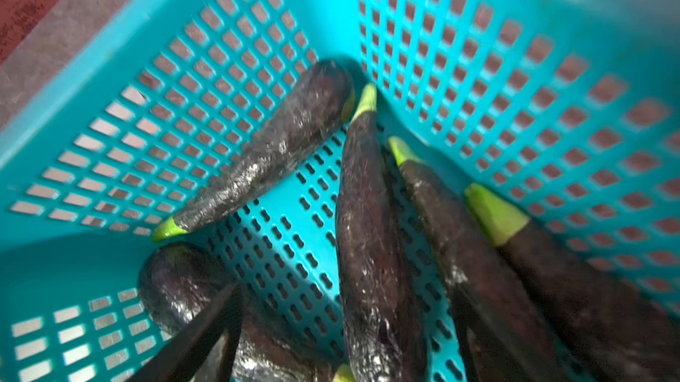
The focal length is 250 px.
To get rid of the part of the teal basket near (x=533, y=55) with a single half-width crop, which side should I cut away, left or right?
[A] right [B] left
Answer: A
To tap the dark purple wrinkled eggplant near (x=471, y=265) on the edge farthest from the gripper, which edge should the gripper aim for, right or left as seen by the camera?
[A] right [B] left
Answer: A
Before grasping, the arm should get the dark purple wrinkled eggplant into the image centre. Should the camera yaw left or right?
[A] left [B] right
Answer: B
